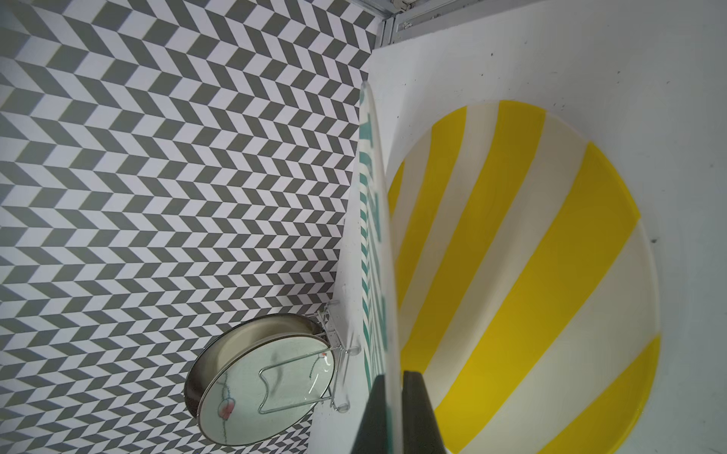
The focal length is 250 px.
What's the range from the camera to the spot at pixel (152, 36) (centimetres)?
27 cm.
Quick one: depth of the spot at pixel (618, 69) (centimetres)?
12 cm.
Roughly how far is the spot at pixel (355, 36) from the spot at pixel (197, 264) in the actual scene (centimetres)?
39 cm.
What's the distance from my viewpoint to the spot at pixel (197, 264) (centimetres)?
39 cm.
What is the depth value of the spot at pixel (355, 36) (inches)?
13 in.
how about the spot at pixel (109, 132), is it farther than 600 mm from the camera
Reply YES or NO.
NO.
